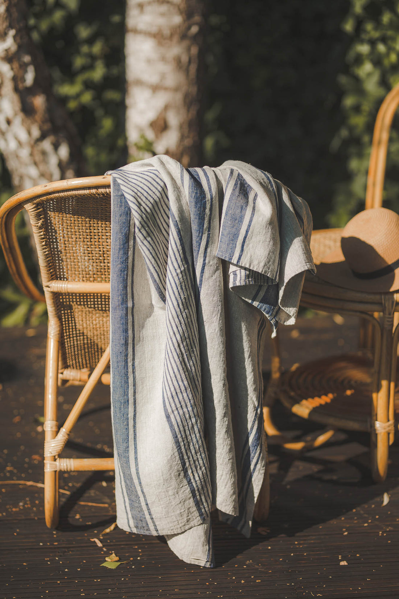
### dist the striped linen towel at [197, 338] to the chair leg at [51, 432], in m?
0.42 metres

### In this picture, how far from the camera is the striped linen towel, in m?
1.58 metres

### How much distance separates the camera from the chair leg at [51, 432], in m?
1.75 metres

